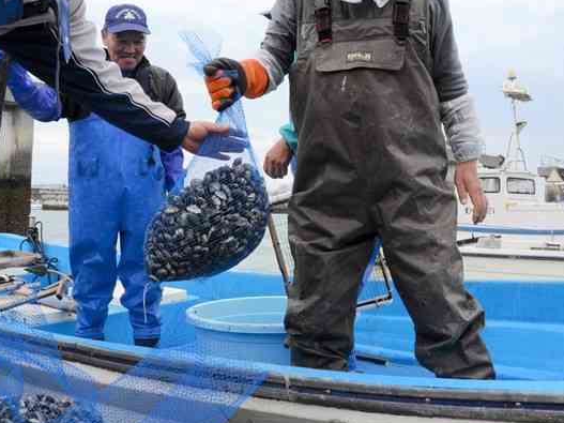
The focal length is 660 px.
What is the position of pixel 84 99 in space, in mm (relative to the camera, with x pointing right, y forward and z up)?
(-583, 1908, 331)

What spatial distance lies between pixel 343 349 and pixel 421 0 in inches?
46.1

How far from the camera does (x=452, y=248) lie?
2.17 m

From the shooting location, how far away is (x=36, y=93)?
2.89 m

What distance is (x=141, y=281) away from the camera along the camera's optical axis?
317cm

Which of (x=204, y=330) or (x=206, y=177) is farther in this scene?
(x=204, y=330)

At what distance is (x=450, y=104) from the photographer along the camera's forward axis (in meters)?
2.31

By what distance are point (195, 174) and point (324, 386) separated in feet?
2.40

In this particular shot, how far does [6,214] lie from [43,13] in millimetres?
9677

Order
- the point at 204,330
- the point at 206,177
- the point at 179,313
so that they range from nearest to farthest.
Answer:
the point at 206,177 → the point at 204,330 → the point at 179,313

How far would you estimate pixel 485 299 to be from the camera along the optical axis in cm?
395

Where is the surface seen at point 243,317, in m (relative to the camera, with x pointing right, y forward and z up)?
(-0.18, 3.03, -0.48)

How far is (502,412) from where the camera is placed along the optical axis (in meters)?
1.62

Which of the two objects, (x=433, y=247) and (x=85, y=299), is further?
(x=85, y=299)

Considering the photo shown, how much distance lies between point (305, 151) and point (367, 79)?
319mm

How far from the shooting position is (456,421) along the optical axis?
166cm

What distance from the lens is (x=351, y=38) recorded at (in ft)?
7.00

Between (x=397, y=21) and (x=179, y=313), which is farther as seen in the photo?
(x=179, y=313)

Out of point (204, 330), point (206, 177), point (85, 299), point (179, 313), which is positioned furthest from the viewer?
point (179, 313)

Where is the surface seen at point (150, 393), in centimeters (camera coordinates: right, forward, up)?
(-33, 167, -46)

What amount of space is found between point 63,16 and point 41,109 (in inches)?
58.4

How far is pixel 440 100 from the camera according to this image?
92.0 inches

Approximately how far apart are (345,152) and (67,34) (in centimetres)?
95
